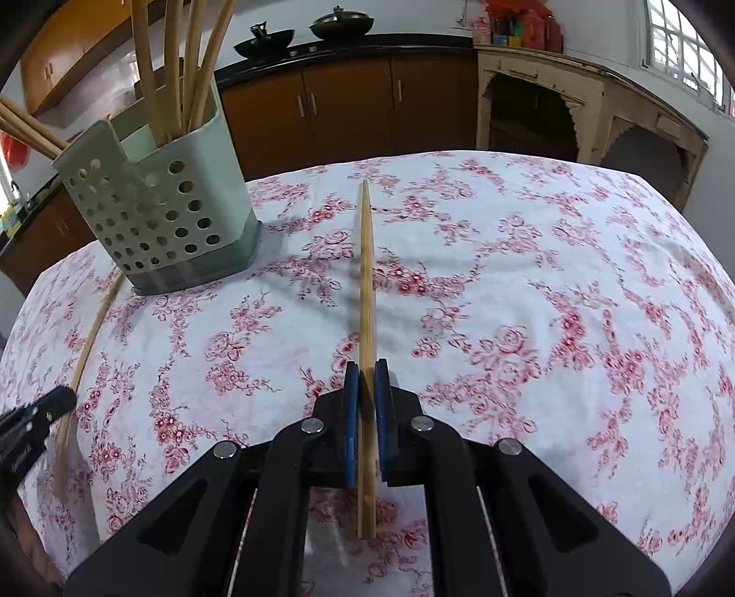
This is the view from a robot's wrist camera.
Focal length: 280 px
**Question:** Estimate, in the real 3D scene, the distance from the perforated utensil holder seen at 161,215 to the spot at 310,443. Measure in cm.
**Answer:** 16.3

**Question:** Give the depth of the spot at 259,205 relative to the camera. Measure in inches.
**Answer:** 9.8

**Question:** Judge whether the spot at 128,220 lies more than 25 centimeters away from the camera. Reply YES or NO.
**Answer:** NO

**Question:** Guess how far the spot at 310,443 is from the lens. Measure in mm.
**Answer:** 72

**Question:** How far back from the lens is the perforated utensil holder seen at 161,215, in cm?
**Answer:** 14.0

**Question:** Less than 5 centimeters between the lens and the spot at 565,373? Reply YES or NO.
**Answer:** NO

